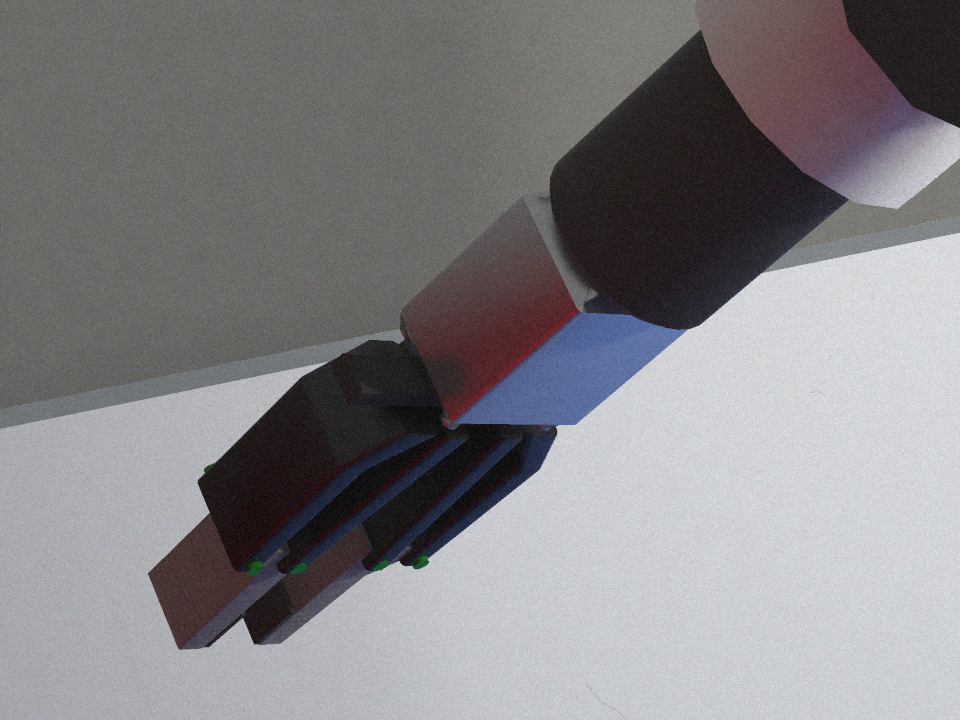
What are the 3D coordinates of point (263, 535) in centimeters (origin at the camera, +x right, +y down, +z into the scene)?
(-5.3, 4.3, 76.1)

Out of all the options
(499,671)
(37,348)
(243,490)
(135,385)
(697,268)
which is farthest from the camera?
(37,348)

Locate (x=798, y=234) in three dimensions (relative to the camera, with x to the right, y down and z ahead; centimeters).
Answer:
(7.2, -2.8, 69.8)

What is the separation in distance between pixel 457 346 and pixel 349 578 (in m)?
0.102

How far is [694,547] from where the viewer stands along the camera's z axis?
1246 millimetres

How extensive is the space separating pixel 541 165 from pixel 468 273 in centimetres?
232.3

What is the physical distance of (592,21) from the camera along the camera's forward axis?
3.020 m

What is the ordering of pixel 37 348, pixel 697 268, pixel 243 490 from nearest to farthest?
pixel 697 268 < pixel 243 490 < pixel 37 348

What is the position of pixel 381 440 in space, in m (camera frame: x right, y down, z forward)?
(-0.024, 0.019, 0.739)

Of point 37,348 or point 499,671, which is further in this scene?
point 37,348

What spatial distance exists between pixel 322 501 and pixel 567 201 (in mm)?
102

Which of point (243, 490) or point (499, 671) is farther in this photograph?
point (499, 671)

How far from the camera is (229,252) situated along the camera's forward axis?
296.7 cm

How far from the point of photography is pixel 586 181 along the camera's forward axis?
0.705m

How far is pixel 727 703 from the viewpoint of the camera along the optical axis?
1275mm

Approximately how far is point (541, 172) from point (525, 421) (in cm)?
230.7

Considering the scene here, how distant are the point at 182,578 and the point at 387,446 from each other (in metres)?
0.092

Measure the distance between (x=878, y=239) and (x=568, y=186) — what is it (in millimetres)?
571

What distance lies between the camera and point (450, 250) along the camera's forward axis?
3.042m

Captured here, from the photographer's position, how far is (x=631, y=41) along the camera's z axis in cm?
304.0

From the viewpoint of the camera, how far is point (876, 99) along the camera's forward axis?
65.2 centimetres

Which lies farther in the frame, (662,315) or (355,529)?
(355,529)

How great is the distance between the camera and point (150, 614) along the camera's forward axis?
1.137 metres
